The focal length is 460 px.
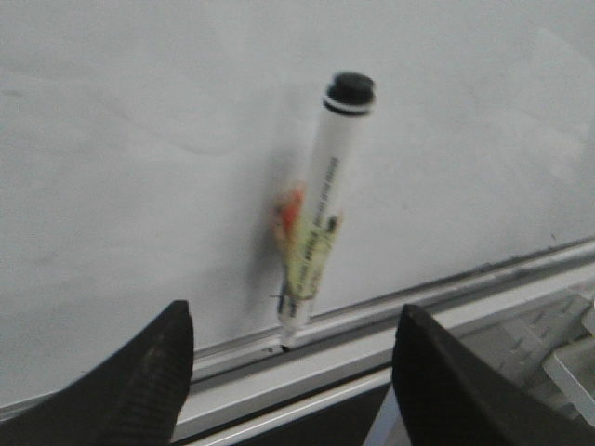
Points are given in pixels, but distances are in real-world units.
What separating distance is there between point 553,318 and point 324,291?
322 millimetres

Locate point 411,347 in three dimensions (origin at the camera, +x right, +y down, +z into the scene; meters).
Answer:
(0.025, 0.032, 0.101)

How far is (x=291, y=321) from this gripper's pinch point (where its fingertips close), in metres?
0.082

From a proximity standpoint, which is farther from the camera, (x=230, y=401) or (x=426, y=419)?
(x=230, y=401)

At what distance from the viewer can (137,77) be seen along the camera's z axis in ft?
0.436

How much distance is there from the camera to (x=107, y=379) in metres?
0.076

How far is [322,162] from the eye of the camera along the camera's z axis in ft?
0.502

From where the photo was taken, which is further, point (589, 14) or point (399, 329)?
point (589, 14)

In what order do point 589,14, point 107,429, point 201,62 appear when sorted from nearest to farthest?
point 107,429, point 201,62, point 589,14

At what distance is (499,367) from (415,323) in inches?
17.40

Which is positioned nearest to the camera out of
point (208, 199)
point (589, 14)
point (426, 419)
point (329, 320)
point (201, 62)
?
point (426, 419)

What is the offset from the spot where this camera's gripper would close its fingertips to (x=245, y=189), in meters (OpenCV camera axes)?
(-0.019, -0.039, 0.057)

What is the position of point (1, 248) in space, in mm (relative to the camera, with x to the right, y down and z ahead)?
(-94, 14, 147)

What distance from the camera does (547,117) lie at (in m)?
0.224

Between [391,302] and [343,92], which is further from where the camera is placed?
[391,302]

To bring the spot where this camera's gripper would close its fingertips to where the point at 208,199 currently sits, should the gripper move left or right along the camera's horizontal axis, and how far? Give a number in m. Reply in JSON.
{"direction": "left", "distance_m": 0.032}

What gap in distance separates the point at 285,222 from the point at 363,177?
41mm

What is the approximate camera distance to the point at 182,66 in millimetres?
136

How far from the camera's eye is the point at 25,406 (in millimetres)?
195

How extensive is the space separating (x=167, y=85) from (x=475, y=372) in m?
0.111

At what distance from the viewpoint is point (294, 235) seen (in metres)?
0.174

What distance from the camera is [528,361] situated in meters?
0.513

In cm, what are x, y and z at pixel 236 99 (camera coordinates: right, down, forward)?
(-2.0, -3.4, 14.9)

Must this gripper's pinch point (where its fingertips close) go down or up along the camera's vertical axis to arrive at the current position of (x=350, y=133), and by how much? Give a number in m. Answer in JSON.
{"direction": "up", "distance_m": 0.056}

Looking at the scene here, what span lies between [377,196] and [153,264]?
10.0 centimetres

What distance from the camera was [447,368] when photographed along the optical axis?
84 millimetres
